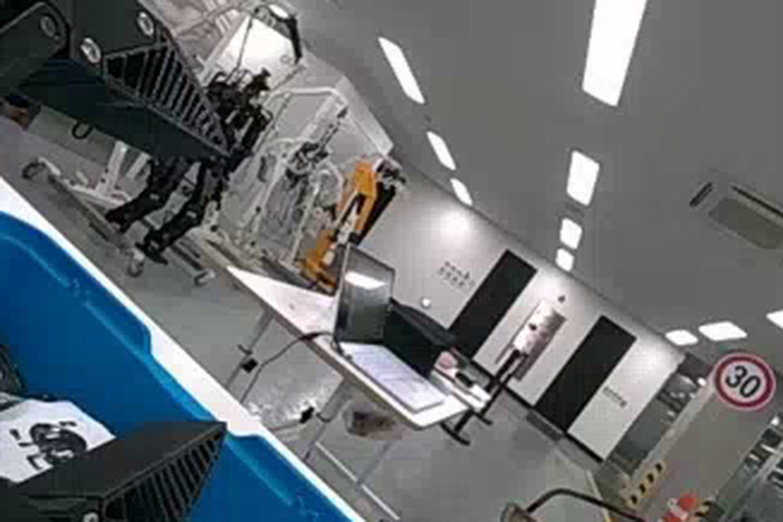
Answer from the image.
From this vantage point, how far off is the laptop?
It's 4.1 feet away.
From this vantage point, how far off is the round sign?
It's 13.8 feet away.
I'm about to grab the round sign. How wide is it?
Best guess: 1.6 feet.
